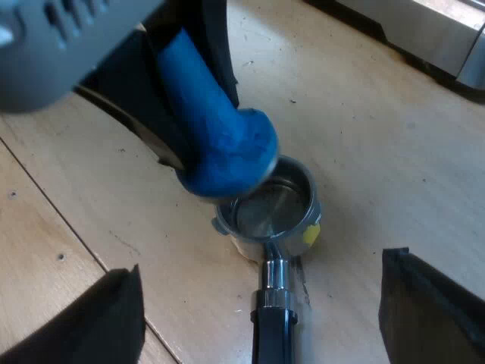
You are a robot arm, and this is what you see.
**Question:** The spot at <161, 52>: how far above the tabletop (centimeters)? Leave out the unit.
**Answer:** 14.4

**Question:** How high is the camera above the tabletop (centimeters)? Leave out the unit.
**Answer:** 26.7

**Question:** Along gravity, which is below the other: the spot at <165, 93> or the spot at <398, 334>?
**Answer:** spot at <165, 93>

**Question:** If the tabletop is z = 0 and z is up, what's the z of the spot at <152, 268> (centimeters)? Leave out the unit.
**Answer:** 0.0

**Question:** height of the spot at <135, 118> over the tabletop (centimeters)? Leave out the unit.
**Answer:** 14.3

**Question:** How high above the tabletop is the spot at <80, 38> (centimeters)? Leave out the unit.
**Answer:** 21.6

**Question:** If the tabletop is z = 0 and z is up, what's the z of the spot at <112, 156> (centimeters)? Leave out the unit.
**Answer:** 0.0

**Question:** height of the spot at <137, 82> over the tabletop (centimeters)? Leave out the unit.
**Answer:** 15.4

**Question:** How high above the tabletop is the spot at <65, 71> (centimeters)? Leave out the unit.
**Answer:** 21.4

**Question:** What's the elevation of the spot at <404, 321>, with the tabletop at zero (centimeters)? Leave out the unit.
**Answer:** 16.1

